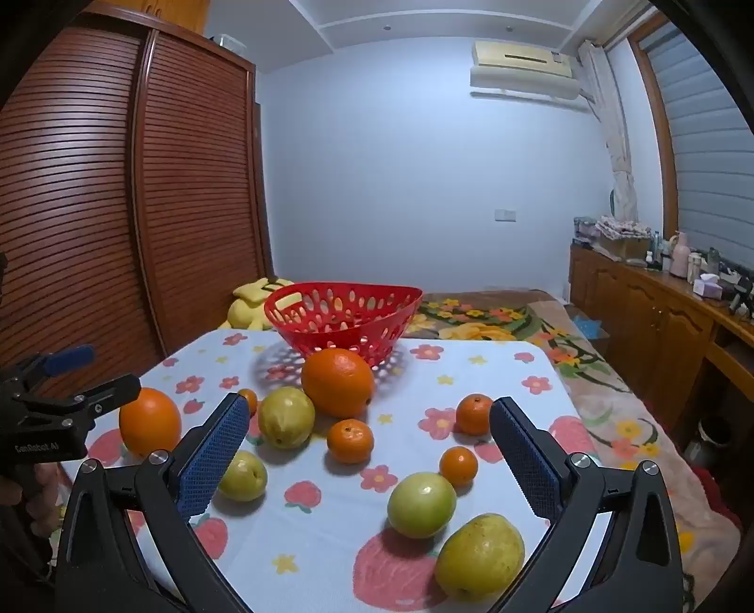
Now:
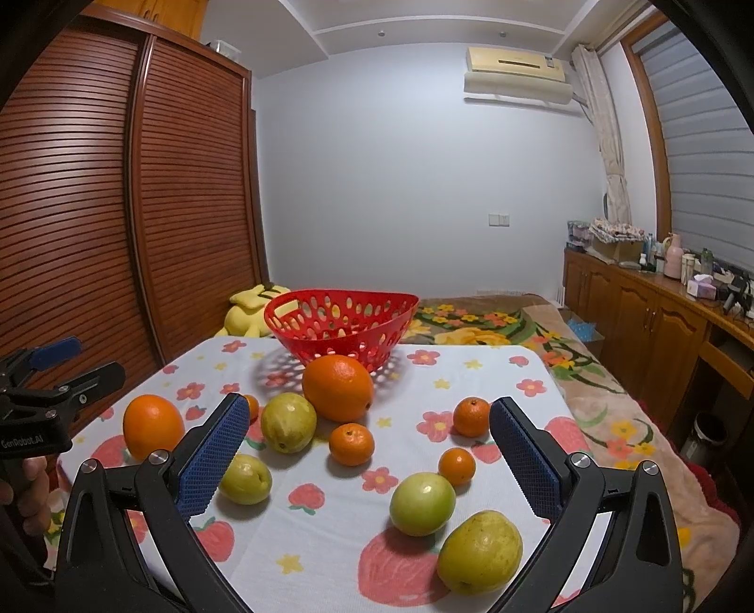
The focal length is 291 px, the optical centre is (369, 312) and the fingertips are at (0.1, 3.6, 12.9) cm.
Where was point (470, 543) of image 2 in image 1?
[470, 549]
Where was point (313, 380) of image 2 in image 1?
[313, 374]
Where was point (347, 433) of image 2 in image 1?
[345, 429]
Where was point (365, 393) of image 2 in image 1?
[366, 389]
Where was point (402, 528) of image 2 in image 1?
[400, 530]
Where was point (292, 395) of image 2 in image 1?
[291, 389]
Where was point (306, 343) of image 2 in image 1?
[307, 337]
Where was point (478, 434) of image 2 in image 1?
[481, 433]
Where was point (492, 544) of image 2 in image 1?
[493, 551]
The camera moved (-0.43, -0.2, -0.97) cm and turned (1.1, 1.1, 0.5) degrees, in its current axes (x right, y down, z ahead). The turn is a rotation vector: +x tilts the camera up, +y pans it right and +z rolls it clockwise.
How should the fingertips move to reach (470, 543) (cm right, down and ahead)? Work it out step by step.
In image 1: (470, 549)
Lens distortion: too large to triangulate
Estimated depth ≈ 13.1 cm
Right of the camera ≈ 6.3 cm
Down from the camera ≈ 14.5 cm
Offset = (right, down, depth) - fingertips = (6.3, 14.5, 13.1) - (0.1, 3.6, 12.9) = (6.2, 10.9, 0.2) cm
Would closing now pinch that exact spot? no
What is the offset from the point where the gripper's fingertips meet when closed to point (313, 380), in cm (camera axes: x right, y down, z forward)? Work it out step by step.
In image 1: (313, 374)
Lens distortion: small
Without the rotation = (313, 374) rotated by (-1.1, -1.1, -0.5) degrees = (308, 381)
Parallax in x = 308 - 313 = -5 px, too small to triangulate
Estimated depth ≈ 32.3 cm
Right of the camera ≈ -6.3 cm
Down from the camera ≈ 7.7 cm
Offset = (right, down, depth) - fingertips = (-6.3, 7.7, 32.3) - (0.1, 3.6, 12.9) = (-6.4, 4.1, 19.4) cm
Would closing now pinch that exact spot? no
